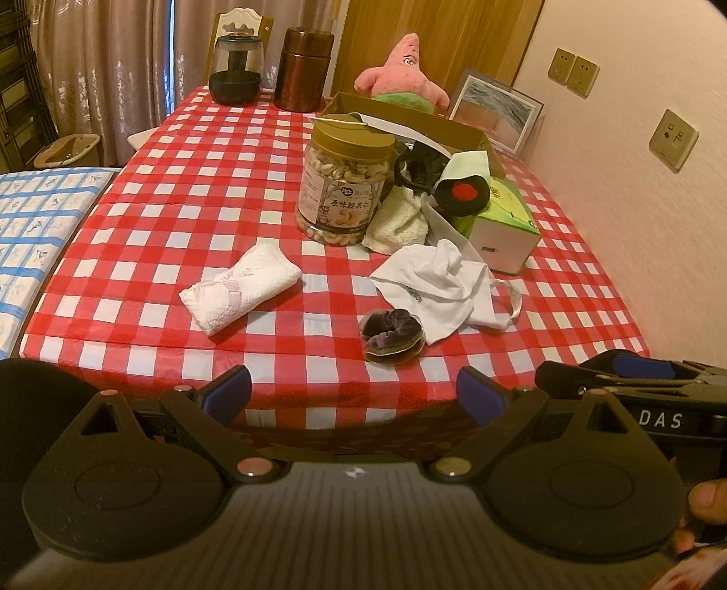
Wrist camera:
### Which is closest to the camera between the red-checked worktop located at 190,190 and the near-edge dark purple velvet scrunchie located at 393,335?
The near-edge dark purple velvet scrunchie.

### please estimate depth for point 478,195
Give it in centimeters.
37.8 cm.

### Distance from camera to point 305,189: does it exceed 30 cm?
Yes.

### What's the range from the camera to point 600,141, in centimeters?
50.7 cm.

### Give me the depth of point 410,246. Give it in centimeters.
39.6 cm.

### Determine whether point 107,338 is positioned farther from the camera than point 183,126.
No.

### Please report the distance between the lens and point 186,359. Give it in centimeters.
26.9 cm.

